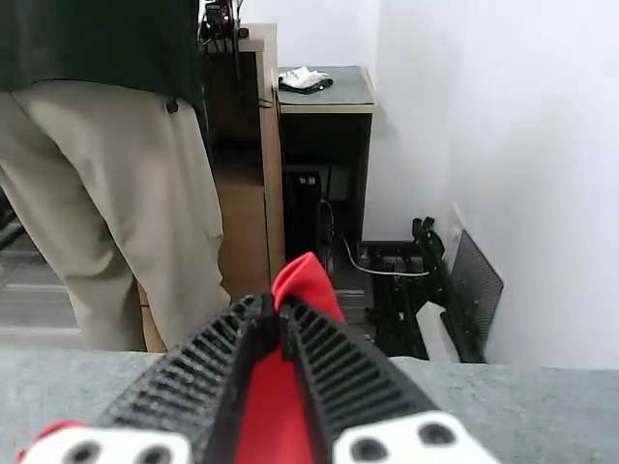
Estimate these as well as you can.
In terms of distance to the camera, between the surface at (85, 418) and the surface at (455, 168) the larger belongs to the surface at (455, 168).
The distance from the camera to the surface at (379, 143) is 1124 millimetres.
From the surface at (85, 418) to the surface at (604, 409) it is 486 millimetres.
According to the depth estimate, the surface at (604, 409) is 392 millimetres from the camera.
